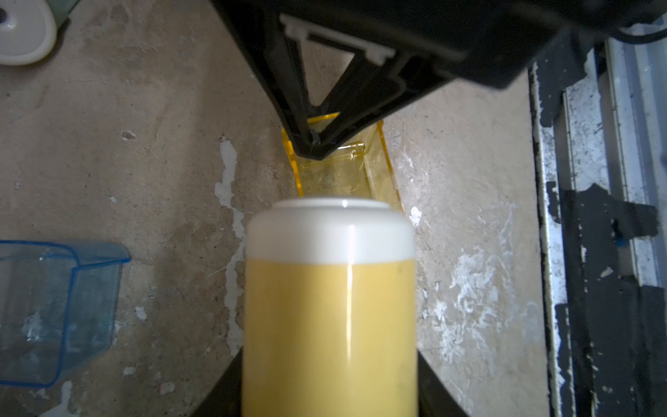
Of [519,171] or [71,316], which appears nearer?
[71,316]

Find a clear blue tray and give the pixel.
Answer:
(54, 315)

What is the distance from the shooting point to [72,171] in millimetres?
142

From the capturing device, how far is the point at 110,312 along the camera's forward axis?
0.128 m

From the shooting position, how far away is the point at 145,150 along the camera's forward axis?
14.4cm

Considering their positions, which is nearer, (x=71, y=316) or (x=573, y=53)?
(x=71, y=316)

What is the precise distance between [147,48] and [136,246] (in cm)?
12.2

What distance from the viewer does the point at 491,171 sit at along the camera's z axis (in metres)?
0.141

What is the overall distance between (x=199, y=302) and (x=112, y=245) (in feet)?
0.189

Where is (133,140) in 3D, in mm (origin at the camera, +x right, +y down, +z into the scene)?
(-123, -37, 145)

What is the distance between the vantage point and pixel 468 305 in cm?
12.9

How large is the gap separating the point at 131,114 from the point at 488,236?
0.229m

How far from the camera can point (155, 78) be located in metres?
0.152

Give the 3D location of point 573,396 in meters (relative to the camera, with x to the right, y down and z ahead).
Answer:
(0.126, 0.093, 0.121)

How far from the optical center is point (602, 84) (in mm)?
148

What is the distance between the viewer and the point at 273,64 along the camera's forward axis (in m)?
0.066

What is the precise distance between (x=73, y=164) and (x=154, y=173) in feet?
0.169
